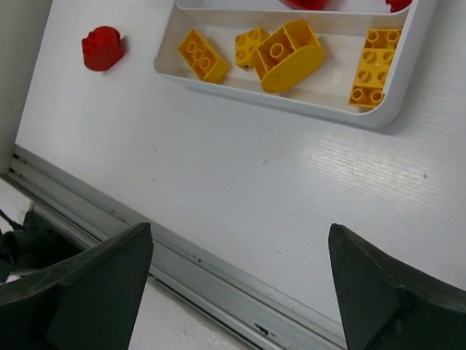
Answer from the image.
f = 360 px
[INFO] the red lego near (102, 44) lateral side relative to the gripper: left
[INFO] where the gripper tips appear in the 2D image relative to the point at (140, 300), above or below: above
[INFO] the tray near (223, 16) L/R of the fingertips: left
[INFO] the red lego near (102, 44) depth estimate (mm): 484
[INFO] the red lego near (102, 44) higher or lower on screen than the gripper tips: higher
